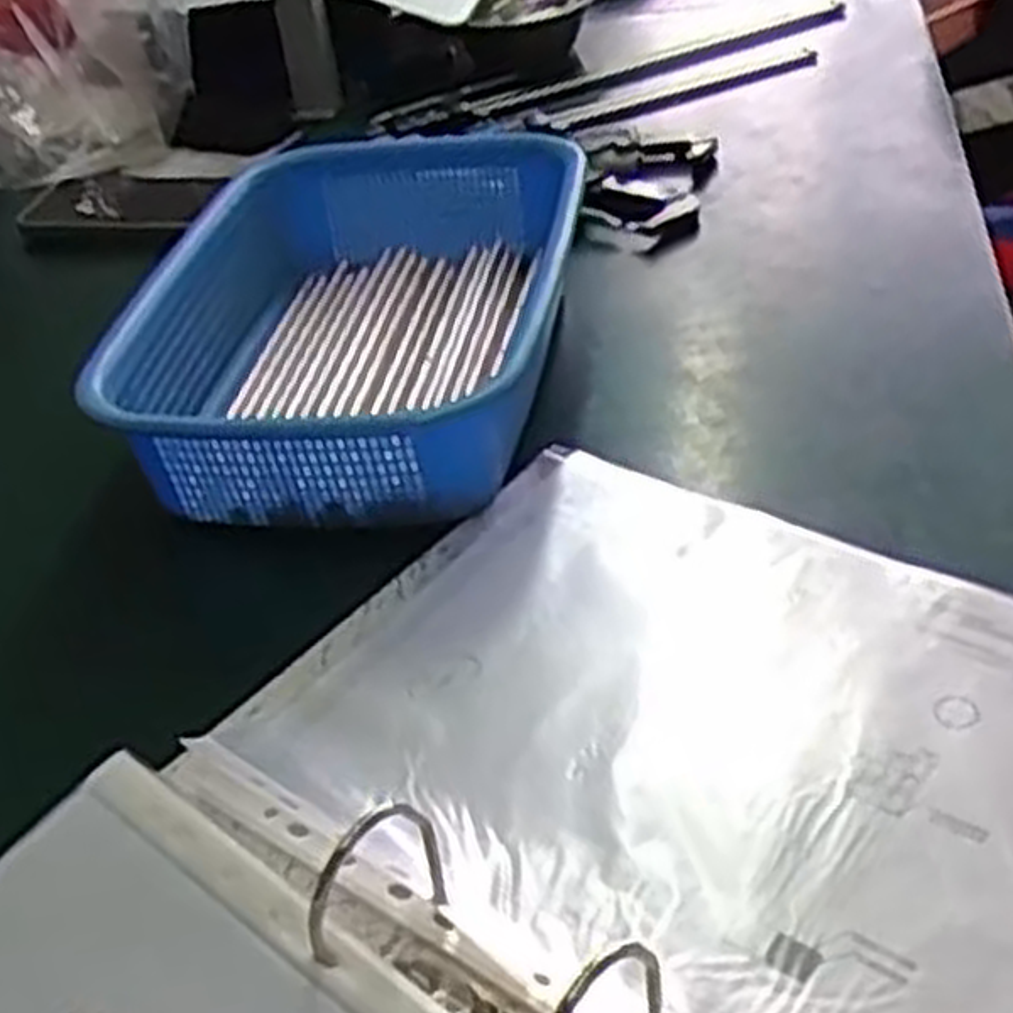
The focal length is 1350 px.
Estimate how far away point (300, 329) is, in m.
0.65
